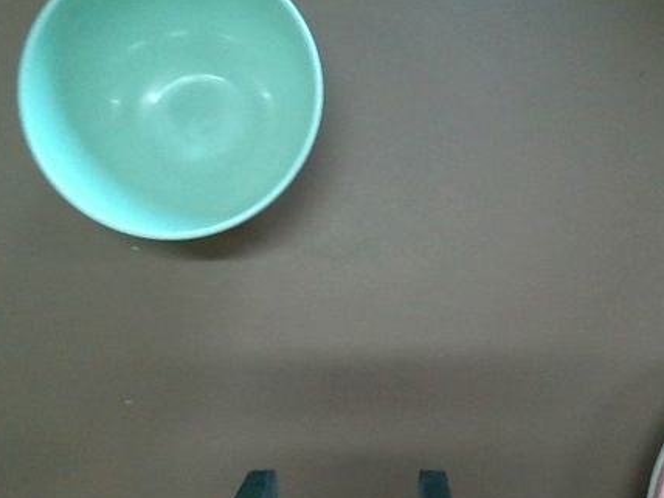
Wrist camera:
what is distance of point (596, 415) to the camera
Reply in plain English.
Around 31.4cm.
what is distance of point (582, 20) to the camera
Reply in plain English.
Around 32.8cm.
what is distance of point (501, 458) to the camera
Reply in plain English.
Around 31.5cm.
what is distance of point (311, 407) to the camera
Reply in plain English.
Around 32.2cm.
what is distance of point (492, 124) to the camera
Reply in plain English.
Around 32.7cm.
